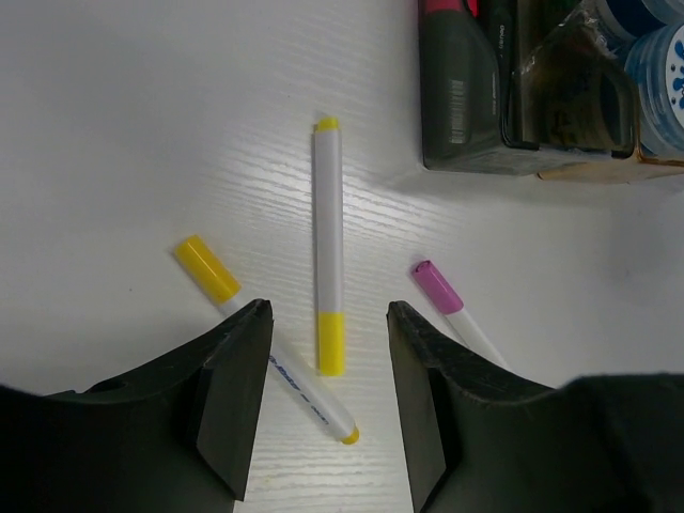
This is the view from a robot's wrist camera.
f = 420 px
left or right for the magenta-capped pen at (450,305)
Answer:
right
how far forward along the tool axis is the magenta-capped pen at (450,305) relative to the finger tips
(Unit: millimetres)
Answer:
40
